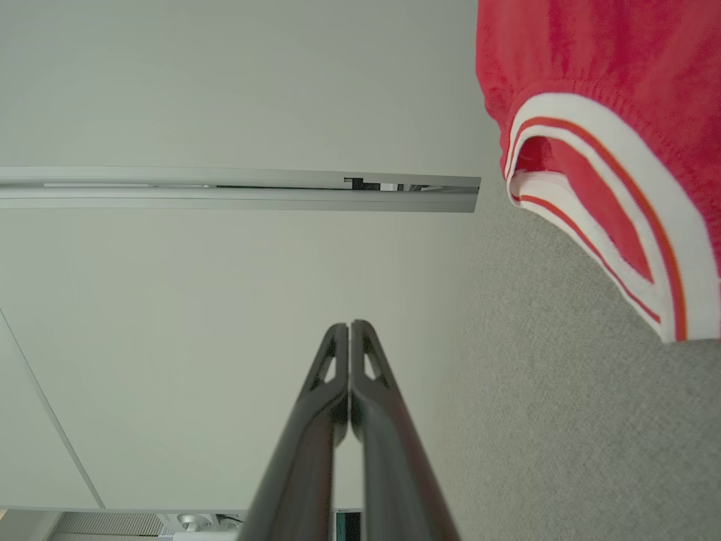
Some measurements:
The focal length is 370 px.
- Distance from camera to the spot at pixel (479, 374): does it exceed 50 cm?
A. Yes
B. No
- B
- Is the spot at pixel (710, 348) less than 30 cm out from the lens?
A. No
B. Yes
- B
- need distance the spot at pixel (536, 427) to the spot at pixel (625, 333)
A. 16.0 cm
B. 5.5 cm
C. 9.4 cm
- C
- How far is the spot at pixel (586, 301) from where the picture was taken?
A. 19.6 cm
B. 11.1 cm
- A
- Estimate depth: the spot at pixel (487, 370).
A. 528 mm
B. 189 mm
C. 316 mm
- C
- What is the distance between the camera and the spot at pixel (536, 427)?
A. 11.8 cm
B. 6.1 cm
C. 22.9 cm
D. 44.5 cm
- C
